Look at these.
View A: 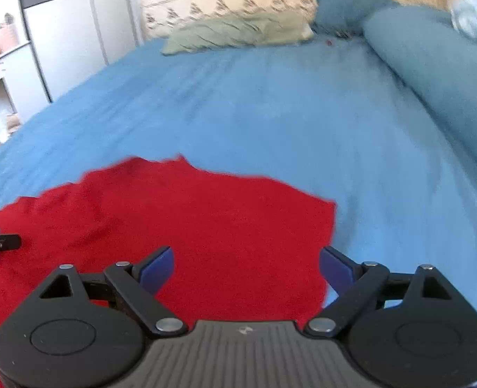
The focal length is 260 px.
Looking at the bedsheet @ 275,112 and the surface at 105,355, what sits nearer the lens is the surface at 105,355.
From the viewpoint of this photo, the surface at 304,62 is 25.8 in away.
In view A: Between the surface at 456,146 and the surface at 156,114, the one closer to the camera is the surface at 456,146.
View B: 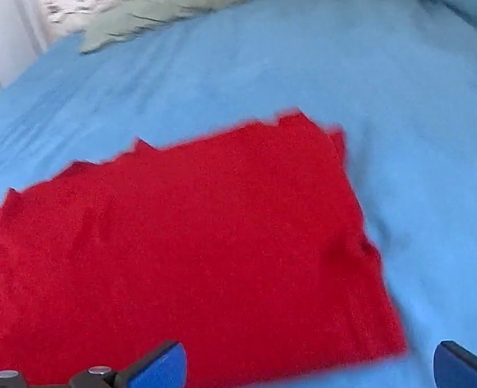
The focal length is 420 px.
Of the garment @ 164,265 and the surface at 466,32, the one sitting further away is the surface at 466,32.
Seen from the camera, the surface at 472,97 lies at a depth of 13.9 in.
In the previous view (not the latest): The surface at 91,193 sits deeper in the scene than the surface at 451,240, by 5.2 in.
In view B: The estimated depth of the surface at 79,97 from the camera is 30.2 in.
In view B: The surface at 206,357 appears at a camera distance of 7.9 in.
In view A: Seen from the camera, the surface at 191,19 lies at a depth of 44.2 in.
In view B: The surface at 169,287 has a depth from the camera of 10.0 in.
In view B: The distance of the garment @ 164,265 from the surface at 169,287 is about 0.9 in.
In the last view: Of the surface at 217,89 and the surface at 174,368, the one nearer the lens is the surface at 174,368.
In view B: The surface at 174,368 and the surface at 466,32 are 22.6 in apart.
